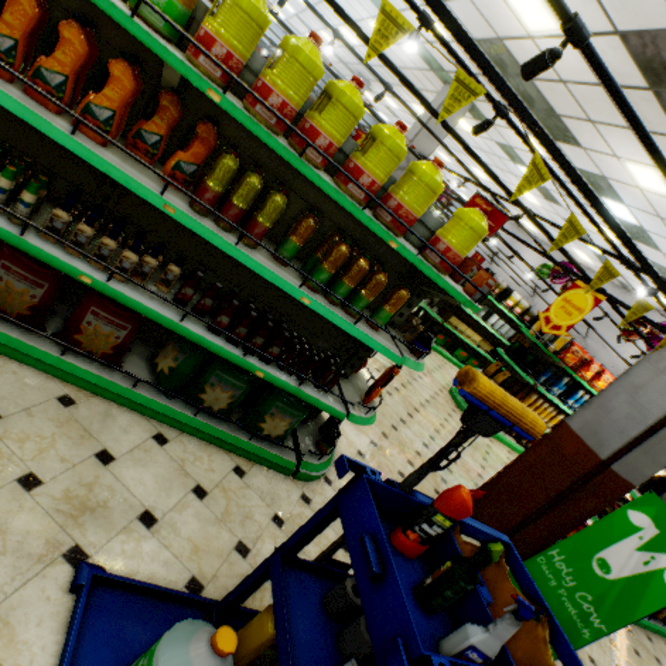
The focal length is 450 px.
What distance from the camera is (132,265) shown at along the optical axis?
101 inches

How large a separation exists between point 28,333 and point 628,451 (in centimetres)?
514

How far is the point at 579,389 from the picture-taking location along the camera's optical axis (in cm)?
910

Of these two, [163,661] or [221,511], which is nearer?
[163,661]

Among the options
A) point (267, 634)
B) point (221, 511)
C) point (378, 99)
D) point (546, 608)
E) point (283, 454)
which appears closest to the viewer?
point (267, 634)

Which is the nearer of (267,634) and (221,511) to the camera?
(267,634)

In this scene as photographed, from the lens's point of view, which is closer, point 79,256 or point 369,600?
point 369,600

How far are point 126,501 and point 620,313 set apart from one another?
6.45m

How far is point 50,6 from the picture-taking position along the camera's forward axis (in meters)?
2.30

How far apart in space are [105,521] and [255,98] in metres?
2.24

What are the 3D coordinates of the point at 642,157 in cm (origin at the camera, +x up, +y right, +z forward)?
(274, 485, 757)

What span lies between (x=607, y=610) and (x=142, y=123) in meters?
5.25

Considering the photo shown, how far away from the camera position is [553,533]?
4.99 metres

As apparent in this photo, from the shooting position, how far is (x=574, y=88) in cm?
730

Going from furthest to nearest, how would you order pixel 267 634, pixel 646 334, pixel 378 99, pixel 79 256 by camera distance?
pixel 646 334 → pixel 378 99 → pixel 79 256 → pixel 267 634

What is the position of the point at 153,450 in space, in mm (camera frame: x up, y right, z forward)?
(-755, -1155, 2803)

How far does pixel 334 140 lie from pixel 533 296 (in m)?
19.3

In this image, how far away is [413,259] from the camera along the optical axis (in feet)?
9.10

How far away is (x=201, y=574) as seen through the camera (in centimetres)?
236

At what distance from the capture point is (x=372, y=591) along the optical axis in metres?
1.44

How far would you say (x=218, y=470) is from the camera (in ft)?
10.1

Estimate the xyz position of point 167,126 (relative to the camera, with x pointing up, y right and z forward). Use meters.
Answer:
(1.12, -0.91, 2.46)

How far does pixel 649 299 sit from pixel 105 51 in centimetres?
1711
